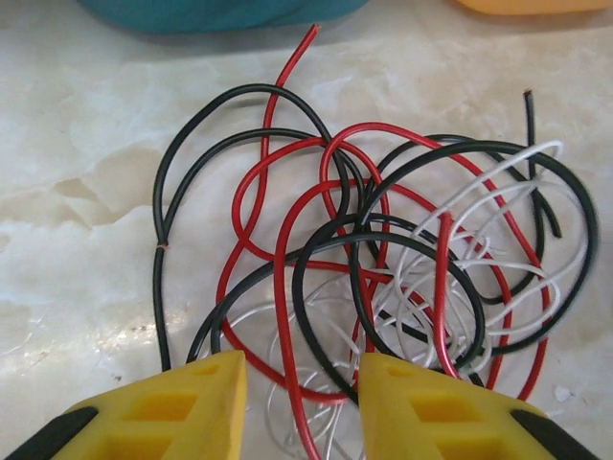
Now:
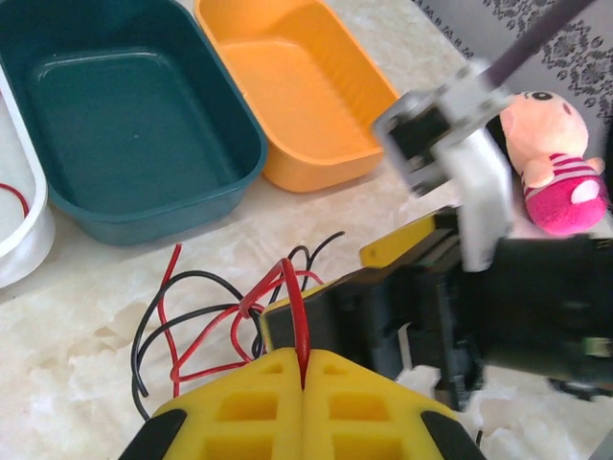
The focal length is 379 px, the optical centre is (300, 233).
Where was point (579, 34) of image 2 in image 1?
out of view
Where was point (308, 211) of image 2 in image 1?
[486, 54]
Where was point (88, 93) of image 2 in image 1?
out of view
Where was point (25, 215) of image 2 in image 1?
out of view
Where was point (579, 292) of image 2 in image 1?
moved
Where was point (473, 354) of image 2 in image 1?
moved
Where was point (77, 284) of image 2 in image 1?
[37, 85]
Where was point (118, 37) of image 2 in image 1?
out of view
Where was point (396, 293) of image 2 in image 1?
moved
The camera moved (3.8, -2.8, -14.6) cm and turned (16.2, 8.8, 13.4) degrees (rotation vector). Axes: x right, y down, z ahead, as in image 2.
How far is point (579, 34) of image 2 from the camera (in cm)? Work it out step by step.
In image 1: out of view, so can't triangulate
Depth by eye ~ 54.0 cm
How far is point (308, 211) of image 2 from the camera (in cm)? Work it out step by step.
In image 1: (486, 54)
Lens distortion: small
With the camera's turn undone = (486, 54) rotated by (-16.2, -8.8, -13.4) degrees = (377, 152)
Parallax in x = 377 - 308 = 69 px
Pixels from centre = 377 - 300 = 77 px
Depth = (focal length * move right - pixels from centre * move ahead) / parallax = (379 * 3.8 - 77 * (-14.6)) / 69 = (1440.2 - (-1124.2)) / 69 = 2564.4 / 69 = 37.2 cm
